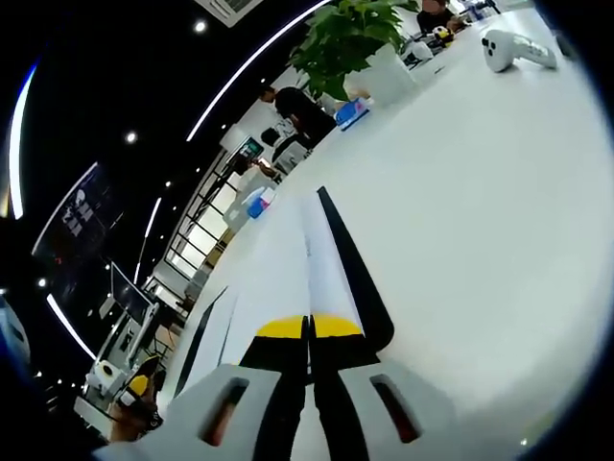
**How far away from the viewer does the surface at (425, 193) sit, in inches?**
It's 5.1 in away.

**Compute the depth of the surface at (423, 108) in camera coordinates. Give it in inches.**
The surface at (423, 108) sits about 9.2 in away.

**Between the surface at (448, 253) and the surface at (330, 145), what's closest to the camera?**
The surface at (448, 253) is closest.

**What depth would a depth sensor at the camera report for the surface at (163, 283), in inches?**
The surface at (163, 283) sits about 183.2 in away.

